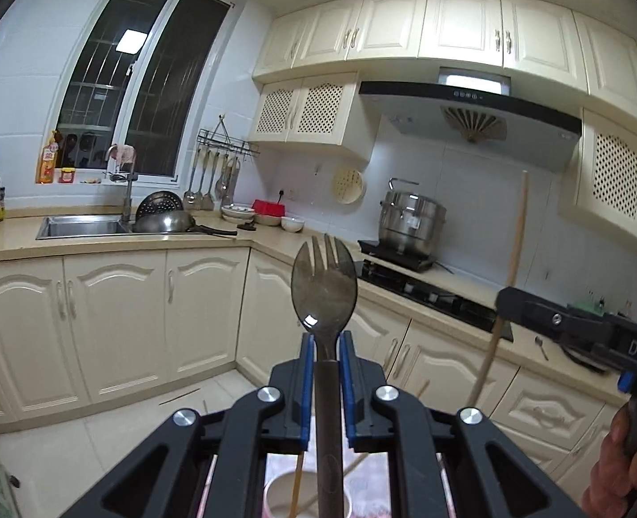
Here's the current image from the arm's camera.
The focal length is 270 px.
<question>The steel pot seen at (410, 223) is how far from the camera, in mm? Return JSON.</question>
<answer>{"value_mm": 1037}</answer>
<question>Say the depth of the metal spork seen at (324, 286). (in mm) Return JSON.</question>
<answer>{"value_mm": 141}</answer>
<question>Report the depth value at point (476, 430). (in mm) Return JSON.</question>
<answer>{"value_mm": 55}</answer>
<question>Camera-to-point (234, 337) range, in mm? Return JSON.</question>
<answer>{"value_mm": 1393}</answer>
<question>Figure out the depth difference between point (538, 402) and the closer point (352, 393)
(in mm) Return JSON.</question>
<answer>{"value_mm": 485}</answer>
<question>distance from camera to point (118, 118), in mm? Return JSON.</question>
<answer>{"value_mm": 1042}</answer>
